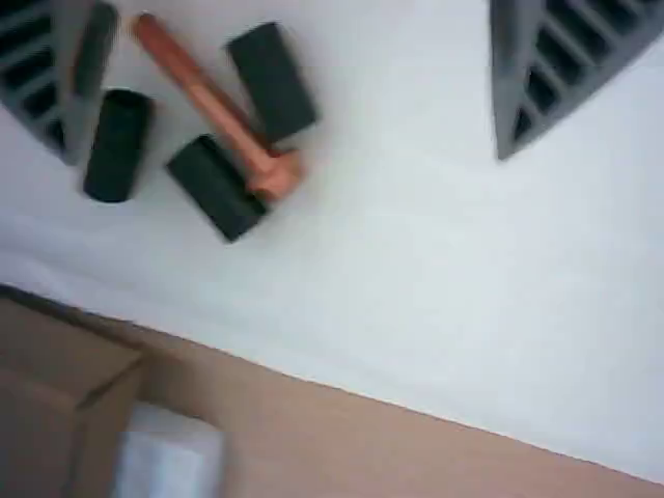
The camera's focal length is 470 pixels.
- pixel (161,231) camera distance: 22.2 cm
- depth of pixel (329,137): 20.6 cm
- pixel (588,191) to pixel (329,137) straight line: 11.6 cm
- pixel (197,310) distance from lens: 23.0 cm
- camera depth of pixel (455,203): 21.3 cm
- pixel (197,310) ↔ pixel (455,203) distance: 13.2 cm
